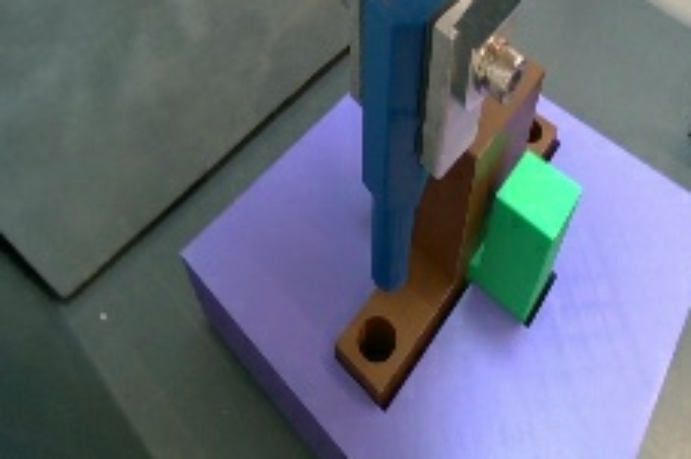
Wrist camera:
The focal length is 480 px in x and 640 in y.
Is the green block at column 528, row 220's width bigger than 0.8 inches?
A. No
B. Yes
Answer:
B
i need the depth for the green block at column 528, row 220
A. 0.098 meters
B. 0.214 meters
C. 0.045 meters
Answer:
B
